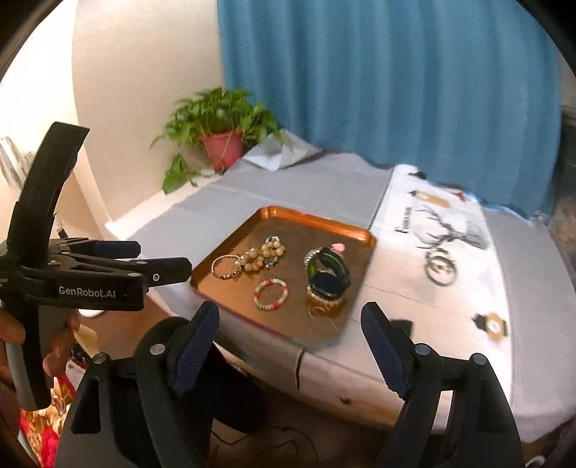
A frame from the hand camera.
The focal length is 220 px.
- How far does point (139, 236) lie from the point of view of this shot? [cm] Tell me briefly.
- From where the picture was taken, point (139, 236) is about 46.1 cm away.
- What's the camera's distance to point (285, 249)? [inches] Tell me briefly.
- Point (285, 249) lies at roughly 15.5 in from the camera.
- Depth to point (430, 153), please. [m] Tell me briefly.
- From the lens, point (430, 153) is about 0.546 m away.
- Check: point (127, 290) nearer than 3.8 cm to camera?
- no
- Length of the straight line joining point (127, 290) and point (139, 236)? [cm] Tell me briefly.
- The 3D distance between point (127, 290) and point (139, 236) comes to 48.1 cm.
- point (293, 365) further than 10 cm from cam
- yes
